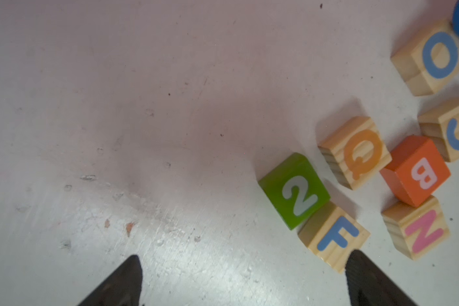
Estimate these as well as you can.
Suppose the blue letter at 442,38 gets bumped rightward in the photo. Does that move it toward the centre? no
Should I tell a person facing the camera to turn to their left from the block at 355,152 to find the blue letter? yes
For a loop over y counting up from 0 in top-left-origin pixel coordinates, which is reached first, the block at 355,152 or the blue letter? the blue letter
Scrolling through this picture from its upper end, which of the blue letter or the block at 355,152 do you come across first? the blue letter
